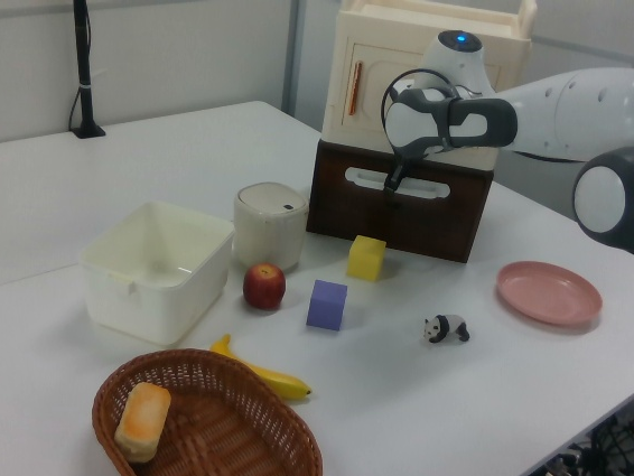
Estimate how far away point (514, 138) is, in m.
0.85
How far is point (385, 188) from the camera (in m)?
1.32
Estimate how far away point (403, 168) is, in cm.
122.6
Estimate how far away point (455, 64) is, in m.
1.03
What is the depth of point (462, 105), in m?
0.90
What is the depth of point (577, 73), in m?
0.81
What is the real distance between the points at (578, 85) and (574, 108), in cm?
2.8
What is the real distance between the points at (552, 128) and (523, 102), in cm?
5.3
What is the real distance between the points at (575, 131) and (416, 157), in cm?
43.6
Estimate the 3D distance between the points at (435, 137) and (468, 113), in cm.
7.3
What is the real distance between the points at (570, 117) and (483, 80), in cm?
27.1
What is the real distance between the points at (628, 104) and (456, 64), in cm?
34.9
